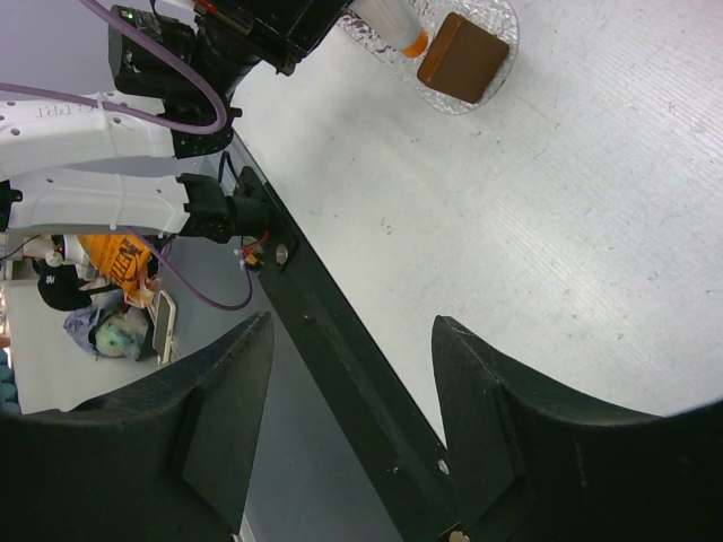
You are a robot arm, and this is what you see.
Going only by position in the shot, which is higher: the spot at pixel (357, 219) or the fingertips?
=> the spot at pixel (357, 219)
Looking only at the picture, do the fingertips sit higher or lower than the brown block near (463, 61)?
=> lower
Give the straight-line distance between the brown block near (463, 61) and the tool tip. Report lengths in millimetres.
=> 329
